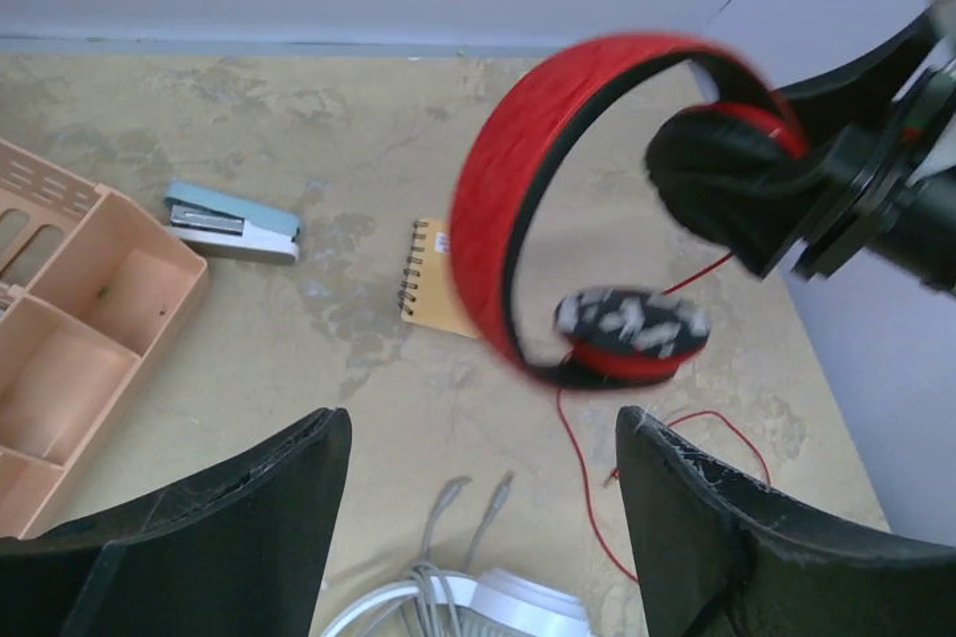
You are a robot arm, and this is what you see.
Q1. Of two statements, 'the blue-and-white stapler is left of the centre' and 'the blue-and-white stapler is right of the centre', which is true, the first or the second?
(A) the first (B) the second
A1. (A)

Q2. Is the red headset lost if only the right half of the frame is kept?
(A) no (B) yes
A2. (A)

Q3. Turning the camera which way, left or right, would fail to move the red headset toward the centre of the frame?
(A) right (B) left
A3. (B)

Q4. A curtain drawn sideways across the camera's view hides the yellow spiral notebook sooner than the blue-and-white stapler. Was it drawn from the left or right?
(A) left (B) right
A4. (B)

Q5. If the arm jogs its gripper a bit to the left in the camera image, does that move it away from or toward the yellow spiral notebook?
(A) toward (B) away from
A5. (A)

